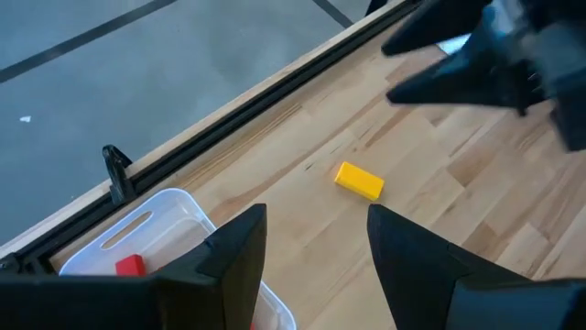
approx. length of the yellow block near (354, 179): 6 cm
the yellow block near (354, 179) width estimate: 3 cm
farther from lens, the red block near (131, 265) or the yellow block near (354, 179): the yellow block
